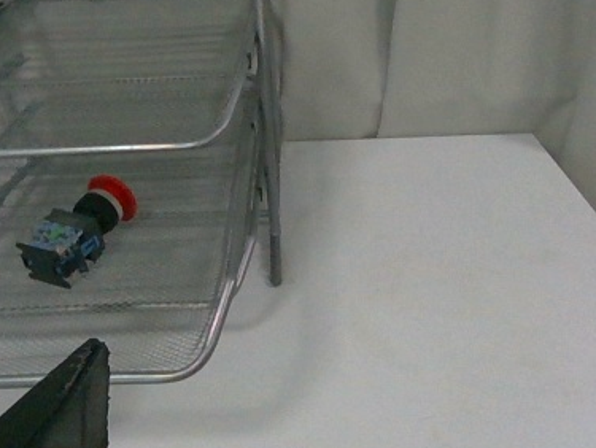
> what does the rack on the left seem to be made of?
metal mesh and metal rods
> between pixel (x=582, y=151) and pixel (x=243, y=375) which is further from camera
pixel (x=582, y=151)
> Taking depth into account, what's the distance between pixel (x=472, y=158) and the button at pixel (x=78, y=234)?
around 433 mm
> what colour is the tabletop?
the tabletop is white.
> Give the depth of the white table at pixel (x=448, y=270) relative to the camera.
around 548 mm
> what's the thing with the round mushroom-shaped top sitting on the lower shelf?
it looks like an emergency stop push button.
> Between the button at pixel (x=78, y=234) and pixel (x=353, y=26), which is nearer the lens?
the button at pixel (x=78, y=234)
